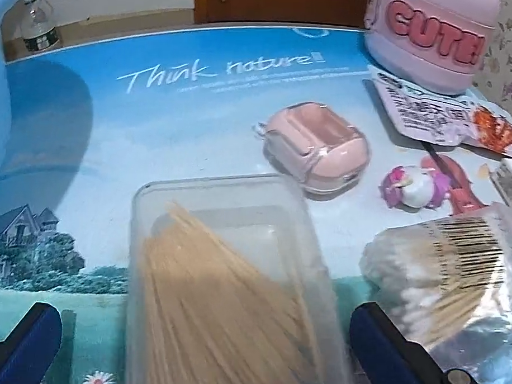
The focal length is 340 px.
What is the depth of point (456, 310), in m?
0.093
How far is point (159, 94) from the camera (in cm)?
20.7
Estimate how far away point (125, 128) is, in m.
0.186
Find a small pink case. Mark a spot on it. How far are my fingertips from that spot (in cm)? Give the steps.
Where the fingertips would meet: pixel (204, 293), depth ≈ 13.1 cm
Small pink case: pixel (307, 138), depth ≈ 14.1 cm
Ahead = object depth - fingertip depth = 14.1 - 13.1 = 1.0 cm
Right of the fingertips ≈ 4.4 cm
Down from the fingertips ≈ -6.3 cm
Straight-line distance = sqrt(ahead^2 + right^2 + down^2) = sqrt(1.0^2 + 4.4^2 + (-6.3)^2) = 7.7 cm
